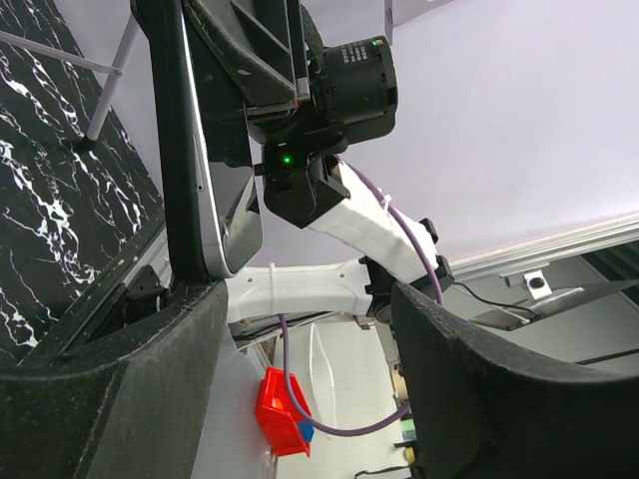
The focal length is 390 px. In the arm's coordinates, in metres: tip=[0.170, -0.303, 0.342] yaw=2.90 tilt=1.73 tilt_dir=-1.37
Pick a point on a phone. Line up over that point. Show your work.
Phone: pixel (212, 209)
Going straight down, the gripper lands: left of the image
Error right in the image: about -0.043 m (measured in the arm's xy plane; from this camera angle, the point appears right of the landing spot)
Error up in the image: about -0.004 m
Image right, in the arm's axes = (cos(yaw), sin(yaw)) = (cos(2.90), sin(2.90)) = (-0.971, 0.239)
Image up, in the arm's axes = (-sin(yaw), cos(yaw)) = (-0.239, -0.971)
Move = error right * image right + error up * image up = -0.043 * (-0.971, 0.239) + (-0.004) * (-0.239, -0.971) = (0.043, -0.006) m
Target = tip + move = (0.170, -0.303) + (0.043, -0.006) = (0.213, -0.309) m
Distance to move = sqrt(0.043^2 + (-0.006)^2) = 0.043 m
Lined up to begin with (within 0.02 m)? 0.043 >= 0.02, so no
